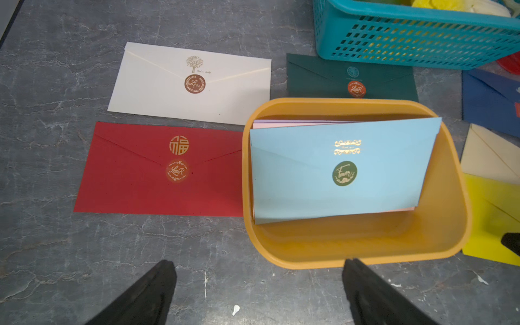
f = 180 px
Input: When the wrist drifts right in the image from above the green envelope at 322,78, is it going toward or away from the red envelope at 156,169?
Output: Away from
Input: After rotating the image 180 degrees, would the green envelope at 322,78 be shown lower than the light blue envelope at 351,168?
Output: Yes
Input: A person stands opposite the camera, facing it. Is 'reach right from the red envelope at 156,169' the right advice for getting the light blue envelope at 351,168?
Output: No
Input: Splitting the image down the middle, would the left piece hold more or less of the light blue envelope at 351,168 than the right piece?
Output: Less
